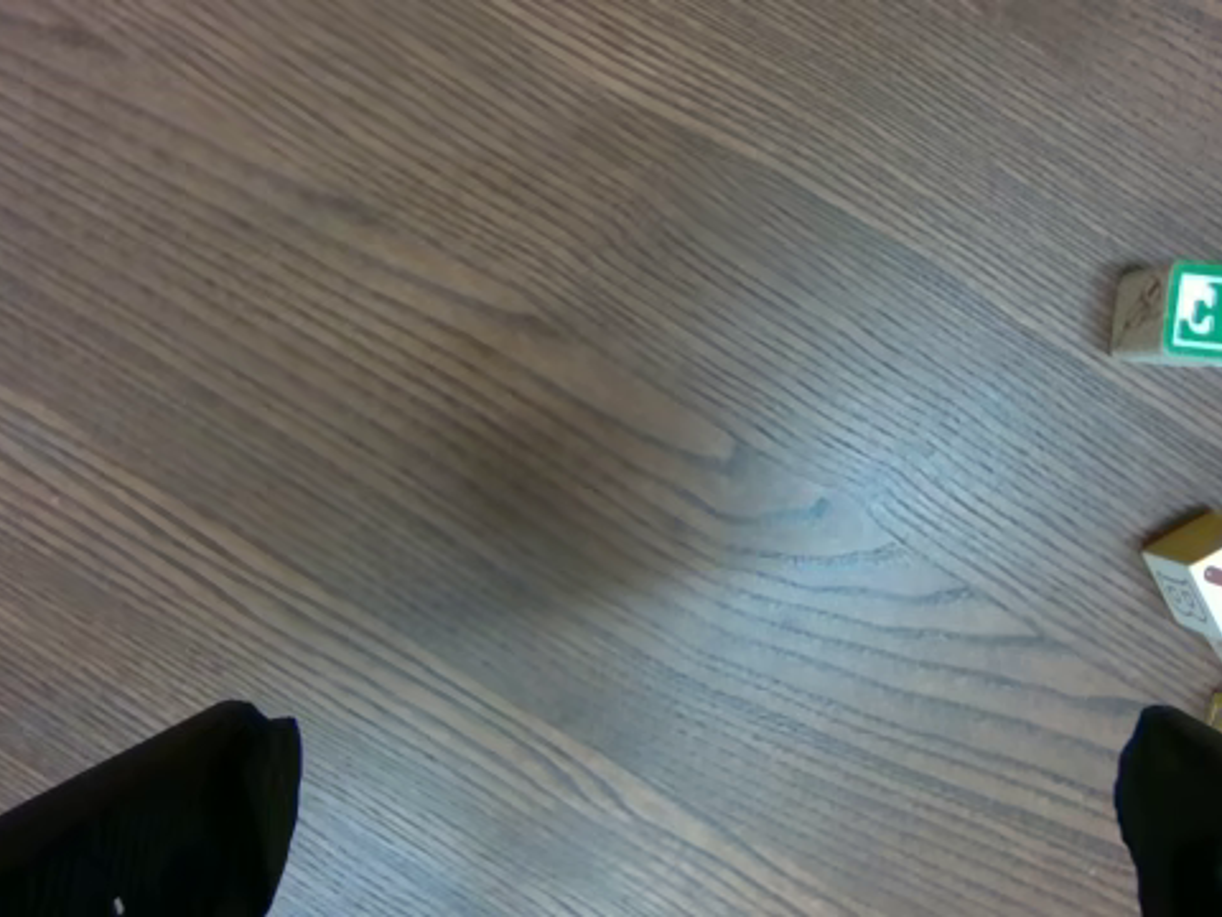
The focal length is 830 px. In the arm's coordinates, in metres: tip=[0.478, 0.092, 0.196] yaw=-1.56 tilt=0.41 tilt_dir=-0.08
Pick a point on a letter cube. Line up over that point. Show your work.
Letter cube: pixel (1220, 569)
Where the gripper would land: (652, 530)
Gap right in the picture ≈ 0.187 m
Gap up in the picture ≈ -0.007 m
Picture right, in the arm's axes = (cos(yaw), sin(yaw)) = (cos(-1.56), sin(-1.56)) = (0.011, -1.000)
Picture up, in the arm's axes = (-sin(yaw), cos(yaw)) = (1.000, 0.011)
Move = gap right × picture right + gap up × picture up = 0.187 × (0.011, -1.000) + (-0.007) × (1.000, 0.011) = (-0.005, -0.187) m
Target = tip + move = (0.478, 0.092) + (-0.005, -0.187) = (0.473, -0.095) m
Length of the move = √((-0.005)² + (-0.187)²) = 0.187 m
Already lined up (within 0.02 m)? 0.187 ≥ 0.02, so no
